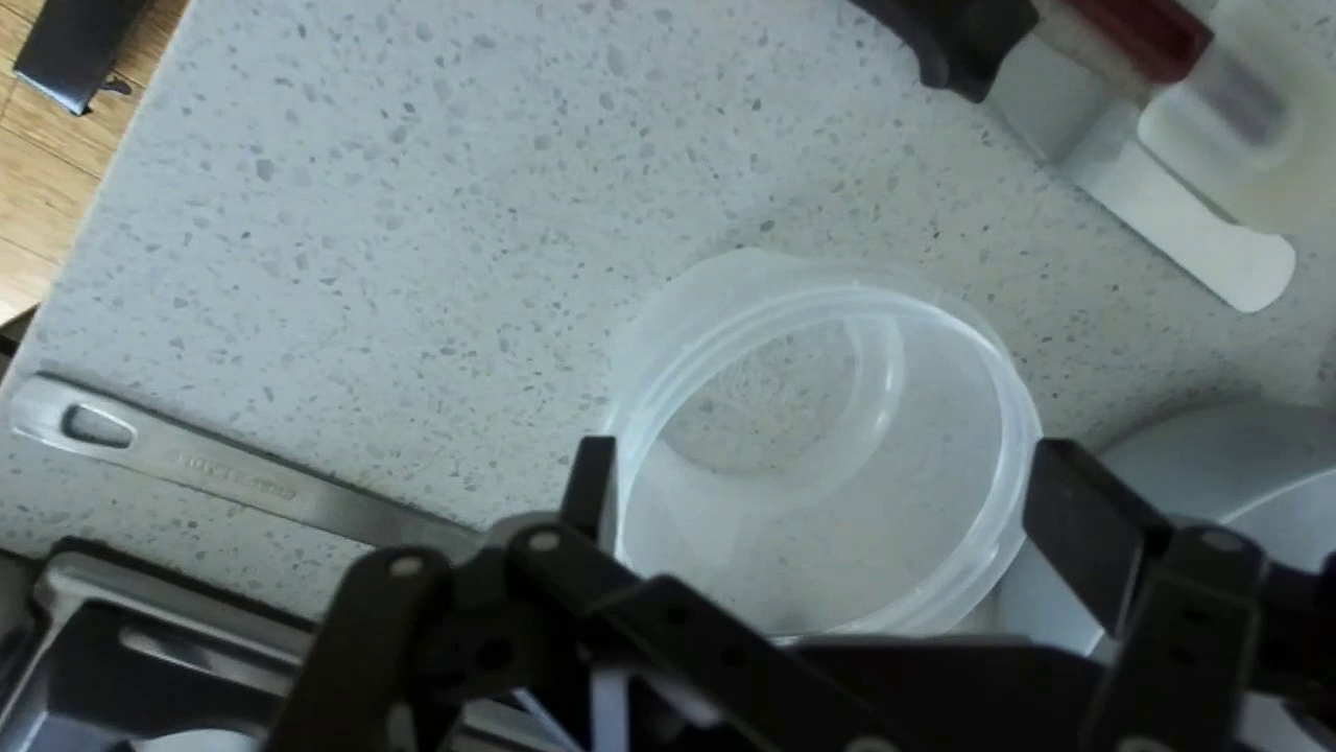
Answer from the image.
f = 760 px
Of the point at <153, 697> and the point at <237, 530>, the point at <153, 697> is higher.
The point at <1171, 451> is 30 millimetres above the counter.
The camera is 220 millimetres above the counter.
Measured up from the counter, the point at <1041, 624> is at 43 millimetres.
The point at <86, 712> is 43 millimetres above the counter.
